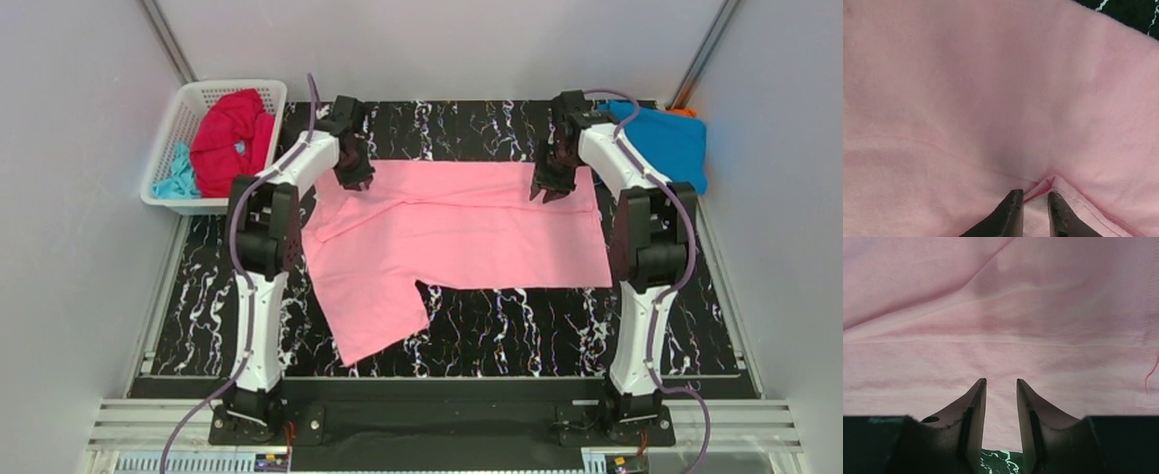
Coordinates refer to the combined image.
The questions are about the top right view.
**Relative to my fingertips, how far to the side is the light pink t-shirt near x=1023, y=83, in inches? Reply in plain English.**
That's 0.2in to the left.

**How far is the light pink t-shirt near x=1023, y=83 beyond where the jaws currently end, along the gripper axis, in inches? Reply in plain English.**
Around 1.2in forward.

